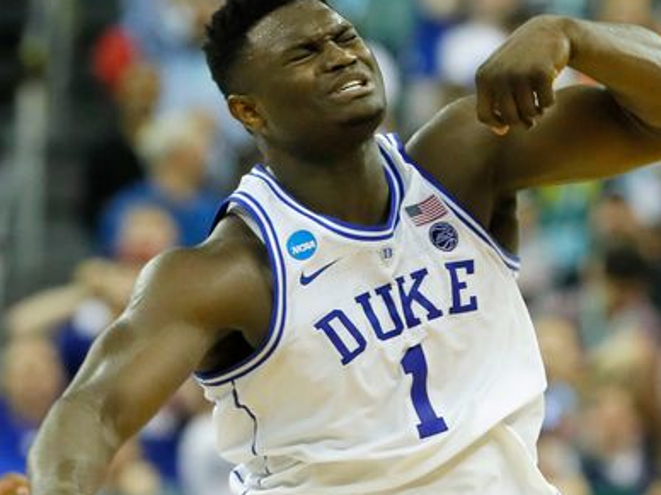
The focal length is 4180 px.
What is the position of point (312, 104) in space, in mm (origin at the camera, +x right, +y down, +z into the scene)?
(-36, -291, 8518)

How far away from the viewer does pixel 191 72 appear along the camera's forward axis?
23.0m

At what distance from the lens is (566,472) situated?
18052mm

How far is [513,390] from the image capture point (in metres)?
8.47

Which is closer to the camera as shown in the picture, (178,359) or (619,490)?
(178,359)

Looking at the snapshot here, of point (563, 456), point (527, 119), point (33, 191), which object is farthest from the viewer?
point (33, 191)

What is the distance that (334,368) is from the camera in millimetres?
8267

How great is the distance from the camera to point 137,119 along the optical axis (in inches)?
898

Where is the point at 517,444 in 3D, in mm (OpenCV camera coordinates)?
(376, 398, 8438)

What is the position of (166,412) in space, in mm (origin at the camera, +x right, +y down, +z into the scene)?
(-740, 744, 18813)

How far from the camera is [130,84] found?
22.9 metres

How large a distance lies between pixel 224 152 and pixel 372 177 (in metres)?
13.1

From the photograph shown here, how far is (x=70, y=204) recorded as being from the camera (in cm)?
2359

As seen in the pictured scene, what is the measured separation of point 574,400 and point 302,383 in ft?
35.7

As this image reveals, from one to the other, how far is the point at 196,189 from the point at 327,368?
42.4ft

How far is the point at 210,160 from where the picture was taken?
21.6 metres

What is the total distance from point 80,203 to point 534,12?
9.13 feet

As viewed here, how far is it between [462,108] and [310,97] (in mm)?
549

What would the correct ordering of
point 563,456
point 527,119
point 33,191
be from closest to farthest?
point 527,119 → point 563,456 → point 33,191

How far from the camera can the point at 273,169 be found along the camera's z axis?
29.0 ft

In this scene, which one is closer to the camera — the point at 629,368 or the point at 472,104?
the point at 472,104

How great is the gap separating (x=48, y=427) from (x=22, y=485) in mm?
2541

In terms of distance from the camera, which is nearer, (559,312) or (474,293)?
(474,293)
